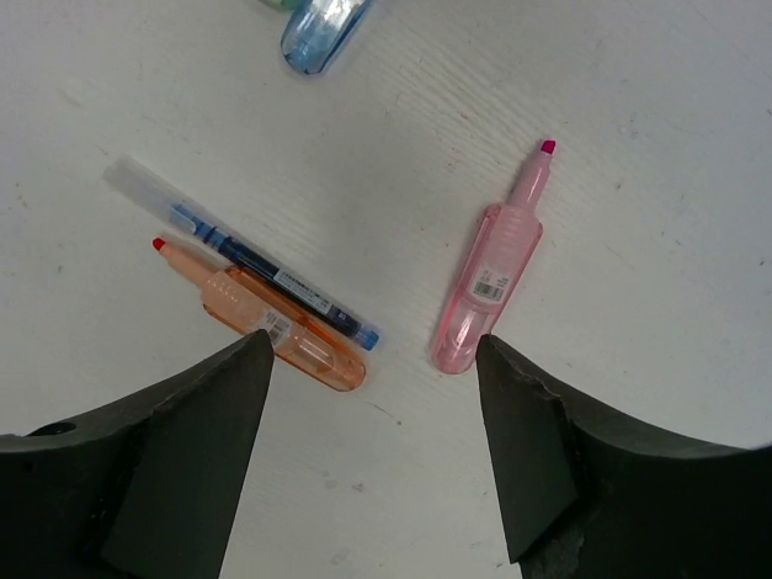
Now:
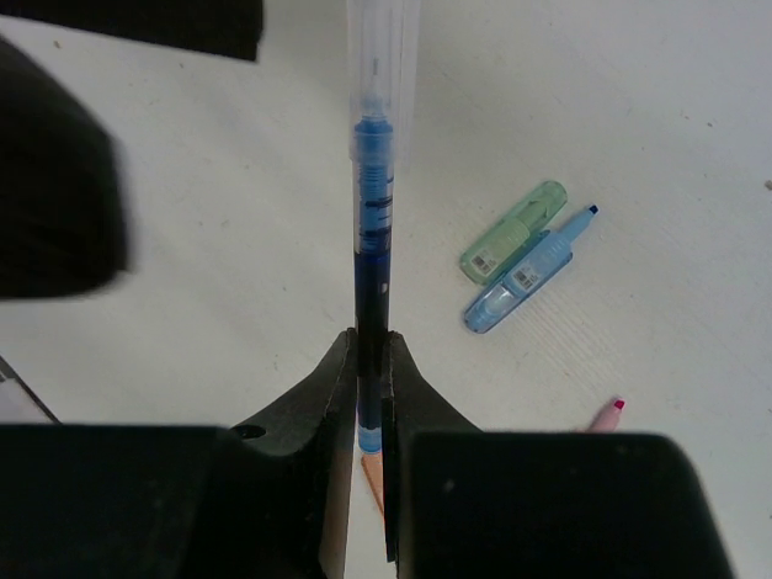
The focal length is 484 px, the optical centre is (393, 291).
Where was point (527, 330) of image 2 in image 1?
[392, 56]
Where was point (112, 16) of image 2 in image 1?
moved
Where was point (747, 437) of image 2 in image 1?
[735, 160]
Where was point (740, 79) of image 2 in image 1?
out of view
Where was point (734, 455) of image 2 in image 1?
[715, 190]
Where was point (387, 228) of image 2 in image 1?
moved
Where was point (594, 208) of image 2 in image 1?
out of view
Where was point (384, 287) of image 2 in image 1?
moved
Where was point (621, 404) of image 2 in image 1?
[551, 146]
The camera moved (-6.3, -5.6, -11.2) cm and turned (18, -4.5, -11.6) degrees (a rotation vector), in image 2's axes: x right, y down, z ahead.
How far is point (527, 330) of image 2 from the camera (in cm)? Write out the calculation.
In image 1: (392, 56)
Lens distortion: small
Without the rotation = (392, 56) rotated by (-18, 4.5, 11.6) degrees = (457, 230)
Parallax in y = 230 - 330 = -100 px
Pixels from centre = 230 - 291 = -61 px
Depth = (focal length * move down - pixels from centre * move ahead) / parallax = (484 * (-5.6) - (-61) * (-11.2)) / (-100) = (-2710.4 - 683.2) / (-100) = -3393.6 / (-100) = 33.9 cm
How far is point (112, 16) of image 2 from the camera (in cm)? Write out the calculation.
In image 1: it moved, so can't triangulate
Depth by eye ~ 9.7 cm
